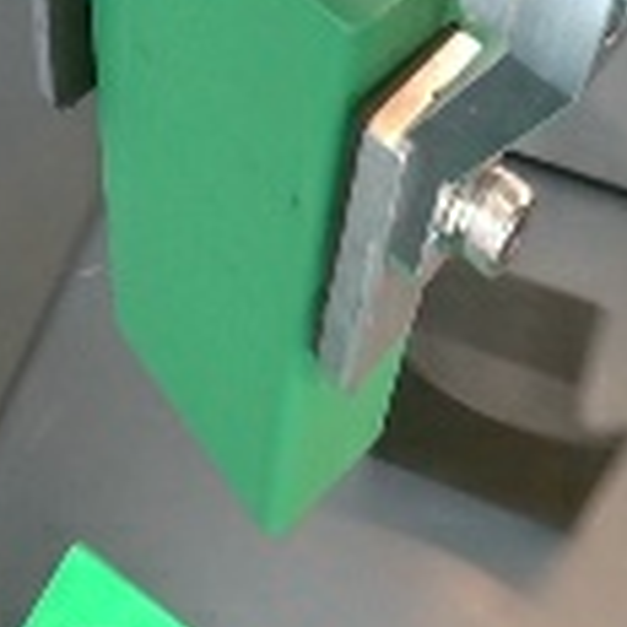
In camera coordinates, the dark fixture at pixel (x=510, y=391) has a depth of 54.3 cm.
Of the point at (x=121, y=602) and the point at (x=289, y=483), the one with the larger depth is the point at (x=121, y=602).
The point at (x=602, y=154) appears at a camera distance of 64.9 cm.
Checking the point at (x=516, y=440) against the point at (x=78, y=51), the farther from the camera turns out to be the point at (x=516, y=440).
The distance from the camera to the point at (x=148, y=262) comes out to 18.3 cm.
